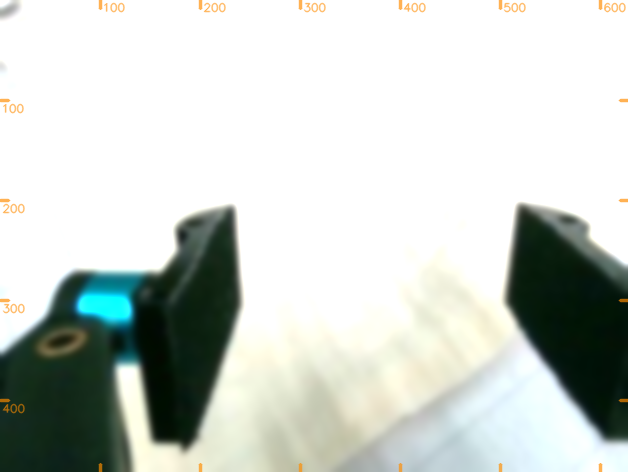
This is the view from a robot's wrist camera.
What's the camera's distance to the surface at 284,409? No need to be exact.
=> 13 cm
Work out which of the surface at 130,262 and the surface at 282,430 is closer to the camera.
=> the surface at 282,430
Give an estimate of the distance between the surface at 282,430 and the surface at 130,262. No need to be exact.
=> 8 cm
